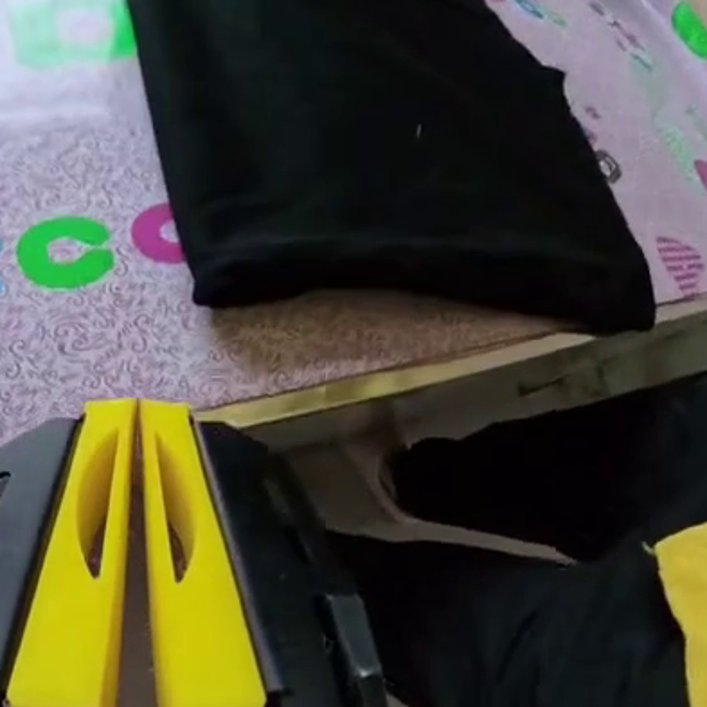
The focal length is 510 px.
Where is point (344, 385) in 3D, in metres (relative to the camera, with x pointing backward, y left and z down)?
(-0.237, 0.004, 0.015)

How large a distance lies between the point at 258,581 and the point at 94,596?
0.026m

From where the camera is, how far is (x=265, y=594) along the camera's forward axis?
0.243 feet

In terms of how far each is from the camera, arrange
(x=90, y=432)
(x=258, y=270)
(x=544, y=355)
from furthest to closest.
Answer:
1. (x=544, y=355)
2. (x=258, y=270)
3. (x=90, y=432)

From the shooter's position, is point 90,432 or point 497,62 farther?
point 497,62

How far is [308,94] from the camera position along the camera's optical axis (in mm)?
274

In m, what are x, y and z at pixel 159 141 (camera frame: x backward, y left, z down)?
(-0.234, 0.091, -0.110)

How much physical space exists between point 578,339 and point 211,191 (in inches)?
9.68

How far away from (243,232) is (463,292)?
0.123 meters

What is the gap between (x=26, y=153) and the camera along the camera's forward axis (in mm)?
205

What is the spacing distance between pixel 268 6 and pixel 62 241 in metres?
0.220

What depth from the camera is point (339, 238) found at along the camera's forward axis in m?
0.240

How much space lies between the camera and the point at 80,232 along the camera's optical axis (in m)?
0.204

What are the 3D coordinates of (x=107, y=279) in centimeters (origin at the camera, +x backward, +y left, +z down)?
(-20.2, 10.4, -3.4)

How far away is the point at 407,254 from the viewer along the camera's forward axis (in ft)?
0.834

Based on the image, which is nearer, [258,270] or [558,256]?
[258,270]

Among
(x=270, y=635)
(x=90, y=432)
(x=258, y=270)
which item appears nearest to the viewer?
(x=270, y=635)

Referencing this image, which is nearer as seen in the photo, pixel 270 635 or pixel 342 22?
pixel 270 635

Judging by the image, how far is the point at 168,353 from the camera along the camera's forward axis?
203 millimetres

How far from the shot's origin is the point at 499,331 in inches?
11.57

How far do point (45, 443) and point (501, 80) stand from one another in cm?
41.1

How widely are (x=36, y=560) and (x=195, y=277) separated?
0.164 meters

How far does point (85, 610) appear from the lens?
0.061 metres
